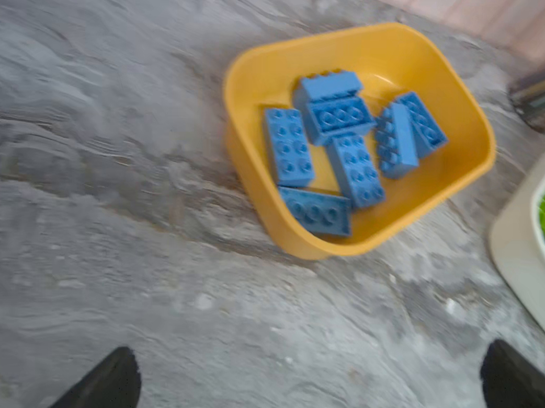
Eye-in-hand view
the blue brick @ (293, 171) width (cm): 3.2
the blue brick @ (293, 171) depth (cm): 28.2
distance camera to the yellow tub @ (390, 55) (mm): 382
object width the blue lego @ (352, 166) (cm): 3.6
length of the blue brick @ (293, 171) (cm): 6.6
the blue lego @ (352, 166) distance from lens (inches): 12.3
